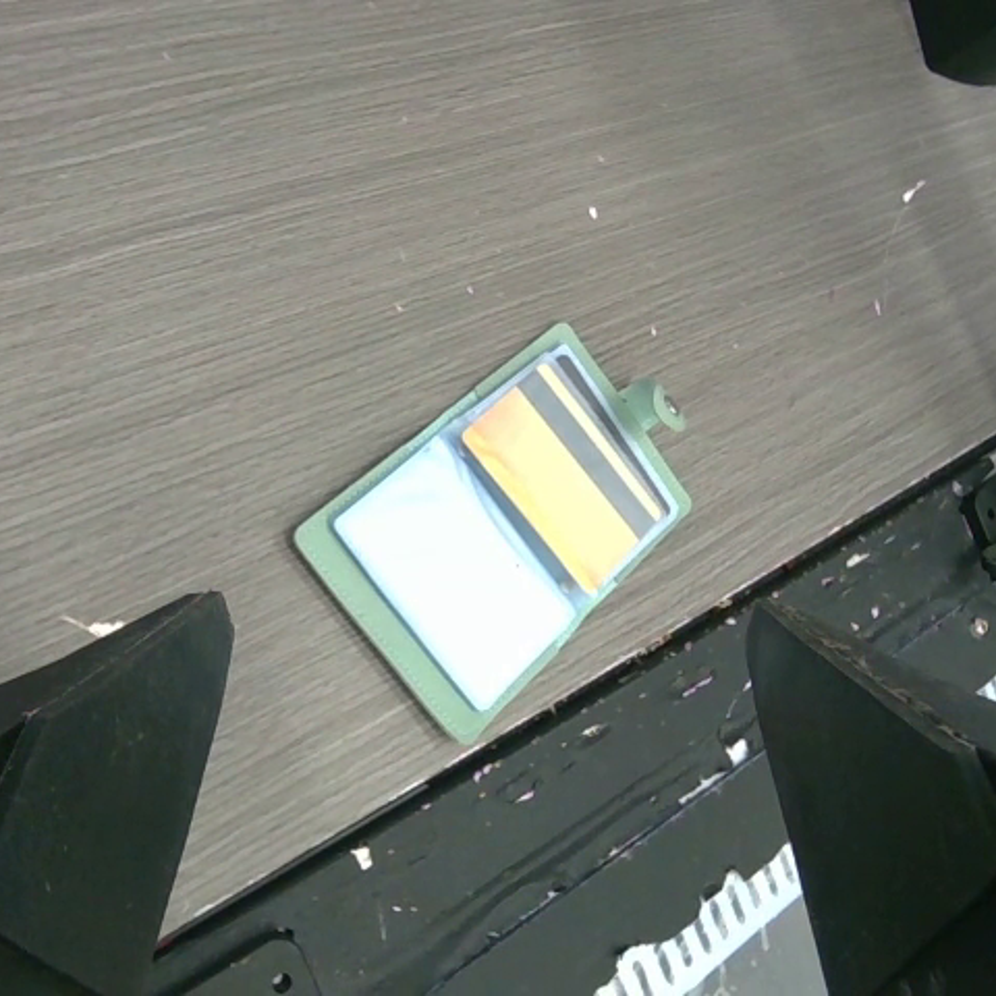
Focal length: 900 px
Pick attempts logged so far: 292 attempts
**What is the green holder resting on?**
A grey wood-look surface

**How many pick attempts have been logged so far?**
292 attempts

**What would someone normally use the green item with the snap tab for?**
It is used for carrying and protecting cards.

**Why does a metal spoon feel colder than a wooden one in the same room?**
Metal conducts heat away from your hand faster than wood does.

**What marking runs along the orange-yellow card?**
A dark stripe

**From the tips of the fingers, how far is it to the spot at (453, 571) (centimeters)?**
20.1 cm

